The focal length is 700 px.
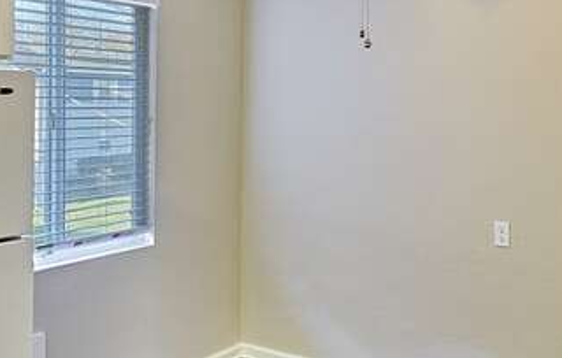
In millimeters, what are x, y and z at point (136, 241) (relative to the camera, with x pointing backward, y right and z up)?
(-3563, -710, -315)

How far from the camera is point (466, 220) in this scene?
10.5 feet

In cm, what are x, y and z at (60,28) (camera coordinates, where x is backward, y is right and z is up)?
(-319, -92, 63)

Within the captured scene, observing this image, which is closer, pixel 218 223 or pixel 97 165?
pixel 97 165

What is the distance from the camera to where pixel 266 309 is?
13.1 feet

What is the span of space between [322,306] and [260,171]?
840 millimetres

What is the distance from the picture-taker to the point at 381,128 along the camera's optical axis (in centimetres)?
349

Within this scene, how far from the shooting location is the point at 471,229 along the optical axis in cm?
320

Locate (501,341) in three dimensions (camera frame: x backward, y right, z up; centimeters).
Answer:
(-312, 103, -76)

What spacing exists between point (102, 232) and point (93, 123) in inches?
19.9

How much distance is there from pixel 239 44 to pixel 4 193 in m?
2.23

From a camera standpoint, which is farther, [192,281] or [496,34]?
[192,281]

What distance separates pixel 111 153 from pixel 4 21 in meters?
1.41

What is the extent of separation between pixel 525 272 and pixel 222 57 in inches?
78.3

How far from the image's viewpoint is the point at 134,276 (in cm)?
351

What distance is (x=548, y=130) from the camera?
295 centimetres

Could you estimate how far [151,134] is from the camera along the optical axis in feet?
11.7

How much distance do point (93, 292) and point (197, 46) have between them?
1364 millimetres

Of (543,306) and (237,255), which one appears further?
(237,255)

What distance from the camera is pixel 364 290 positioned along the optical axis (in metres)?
3.59

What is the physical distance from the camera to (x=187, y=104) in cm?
374
